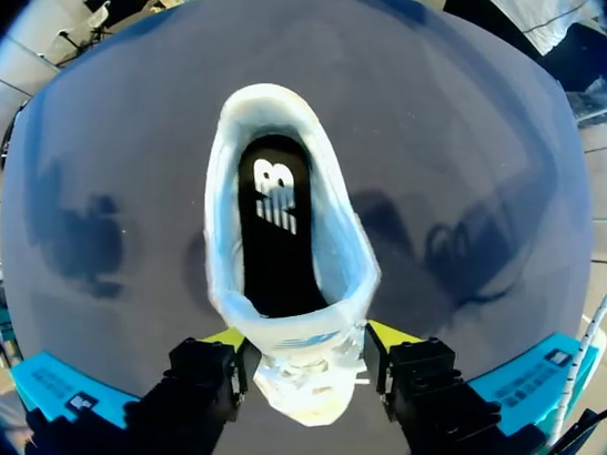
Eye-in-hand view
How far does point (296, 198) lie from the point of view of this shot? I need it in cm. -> 17.9 centimetres.
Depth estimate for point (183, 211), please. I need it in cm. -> 22.0 centimetres.
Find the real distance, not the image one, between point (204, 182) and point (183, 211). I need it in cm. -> 3.7 centimetres.
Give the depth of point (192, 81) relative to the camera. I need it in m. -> 0.222 metres.
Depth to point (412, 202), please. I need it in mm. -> 225 millimetres.
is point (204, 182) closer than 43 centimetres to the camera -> Yes.
